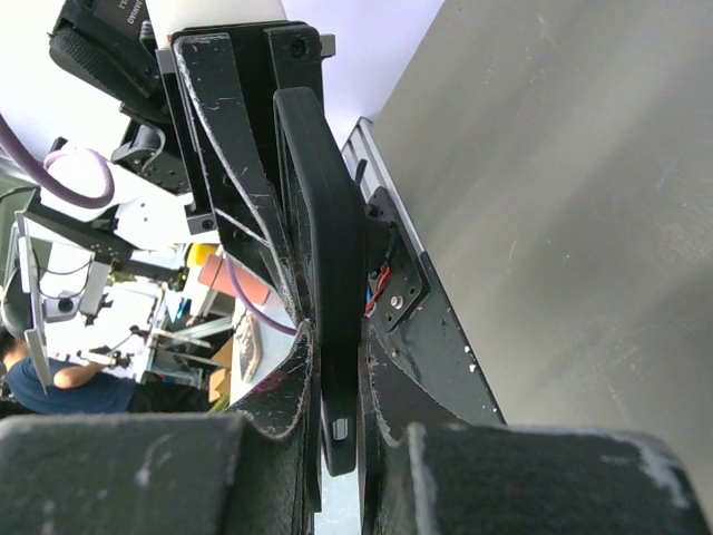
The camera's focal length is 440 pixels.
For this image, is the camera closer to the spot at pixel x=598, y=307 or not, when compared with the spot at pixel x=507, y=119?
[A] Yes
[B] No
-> A
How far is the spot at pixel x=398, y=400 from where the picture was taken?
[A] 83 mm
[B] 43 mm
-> A
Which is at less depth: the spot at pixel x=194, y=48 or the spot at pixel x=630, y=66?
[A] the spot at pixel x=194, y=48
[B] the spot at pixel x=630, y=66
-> A
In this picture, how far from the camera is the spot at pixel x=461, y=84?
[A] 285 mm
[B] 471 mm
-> B
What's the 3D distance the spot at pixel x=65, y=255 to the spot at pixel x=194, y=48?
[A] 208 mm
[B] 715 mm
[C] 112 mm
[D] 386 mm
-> B
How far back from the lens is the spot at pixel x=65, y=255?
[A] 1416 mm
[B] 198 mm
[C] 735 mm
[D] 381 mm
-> C
